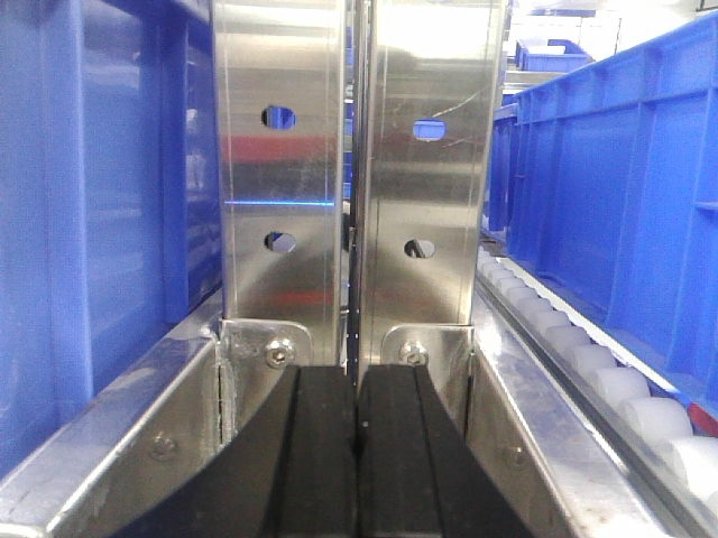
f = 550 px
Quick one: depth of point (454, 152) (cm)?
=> Depth: 22.2 centimeters.
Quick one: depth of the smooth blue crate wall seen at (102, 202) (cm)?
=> Depth: 21.7 centimeters.
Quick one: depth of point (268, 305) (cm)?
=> Depth: 22.7 centimeters.
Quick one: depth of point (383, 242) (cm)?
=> Depth: 21.4 centimeters.
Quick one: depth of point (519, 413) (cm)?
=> Depth: 20.9 centimeters.
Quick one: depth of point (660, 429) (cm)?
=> Depth: 25.5 centimeters.
